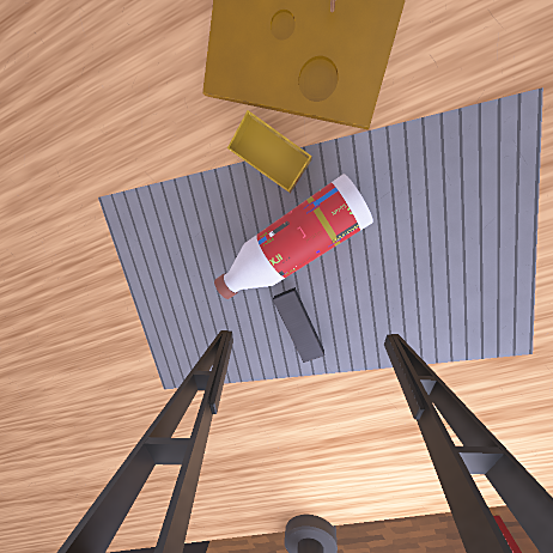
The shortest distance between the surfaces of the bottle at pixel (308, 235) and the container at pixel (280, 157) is 2.0 centimeters.
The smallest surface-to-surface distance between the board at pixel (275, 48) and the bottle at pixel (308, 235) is 5.6 centimeters.
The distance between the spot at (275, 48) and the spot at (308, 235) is 19.9 centimeters.
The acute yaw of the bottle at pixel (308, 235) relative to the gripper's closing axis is 35 degrees.
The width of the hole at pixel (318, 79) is 4.1 centimeters.
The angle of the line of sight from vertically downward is 15 degrees.
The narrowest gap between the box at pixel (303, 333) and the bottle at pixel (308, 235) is 2.2 centimeters.
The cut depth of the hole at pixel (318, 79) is 0.6 centimeters.
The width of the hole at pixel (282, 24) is 2.6 centimeters.
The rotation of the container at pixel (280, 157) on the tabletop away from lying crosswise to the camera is 34 degrees.
